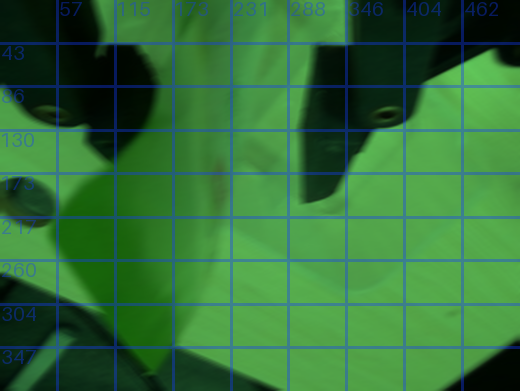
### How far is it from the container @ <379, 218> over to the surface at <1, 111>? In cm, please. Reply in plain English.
distance from the container @ <379, 218> to the surface at <1, 111> is roughly 30.5 centimeters

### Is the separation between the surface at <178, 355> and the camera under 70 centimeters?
No

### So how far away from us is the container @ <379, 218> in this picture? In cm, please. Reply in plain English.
The container @ <379, 218> is at a depth of 28.9 centimeters.

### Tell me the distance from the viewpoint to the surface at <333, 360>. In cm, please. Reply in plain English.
The camera sees the surface at <333, 360> at a depth of 43.1 centimeters.

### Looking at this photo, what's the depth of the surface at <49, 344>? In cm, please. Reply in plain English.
The depth of the surface at <49, 344> is 118.2 centimeters.

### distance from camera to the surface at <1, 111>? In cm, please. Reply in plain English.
Measured from the camera, the surface at <1, 111> is 26.9 centimeters away.

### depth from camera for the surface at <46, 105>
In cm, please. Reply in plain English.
The distance from the camera to the surface at <46, 105> comes out to 6.7 centimeters.

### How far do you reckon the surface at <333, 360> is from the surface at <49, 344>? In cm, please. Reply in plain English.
The distance from the surface at <333, 360> to the surface at <49, 344> is 112.6 centimeters.

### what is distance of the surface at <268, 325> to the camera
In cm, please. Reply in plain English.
From the viewpoint of this photo, the surface at <268, 325> is 39.4 centimeters away.

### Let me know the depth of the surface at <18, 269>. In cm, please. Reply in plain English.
The camera is separated from the surface at <18, 269> by 33.9 centimeters.

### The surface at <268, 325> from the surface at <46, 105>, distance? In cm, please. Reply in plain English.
Measured point to point, the surface at <268, 325> and the surface at <46, 105> are 36.8 centimeters apart.

